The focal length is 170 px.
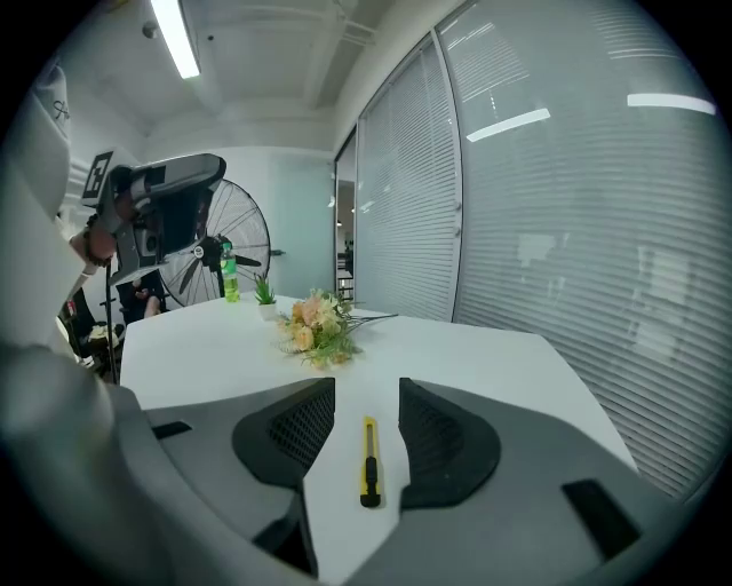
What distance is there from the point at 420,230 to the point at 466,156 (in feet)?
1.293

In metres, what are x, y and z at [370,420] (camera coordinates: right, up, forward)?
(0.002, -0.138, 0.163)

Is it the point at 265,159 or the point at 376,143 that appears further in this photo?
the point at 265,159

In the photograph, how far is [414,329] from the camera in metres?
0.422

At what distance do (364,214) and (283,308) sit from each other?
3.699ft

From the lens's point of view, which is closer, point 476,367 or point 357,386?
point 357,386

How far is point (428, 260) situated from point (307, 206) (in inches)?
78.36

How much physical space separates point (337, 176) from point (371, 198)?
1.390 m

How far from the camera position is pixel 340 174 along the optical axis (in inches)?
83.46

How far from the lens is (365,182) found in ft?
4.282

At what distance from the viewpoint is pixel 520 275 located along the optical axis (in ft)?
1.376

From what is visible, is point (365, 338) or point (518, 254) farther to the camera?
point (518, 254)

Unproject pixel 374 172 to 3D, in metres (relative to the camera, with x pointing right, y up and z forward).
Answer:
(0.051, 0.927, 1.157)

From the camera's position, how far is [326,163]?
6.861ft

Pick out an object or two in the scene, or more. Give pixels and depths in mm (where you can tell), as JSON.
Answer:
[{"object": "table", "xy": [480, 355], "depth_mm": 293}, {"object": "utility knife", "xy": [371, 460]}]

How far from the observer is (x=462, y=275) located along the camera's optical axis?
62.1cm

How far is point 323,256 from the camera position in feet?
7.701

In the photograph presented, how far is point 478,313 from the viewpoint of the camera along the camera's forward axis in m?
0.574
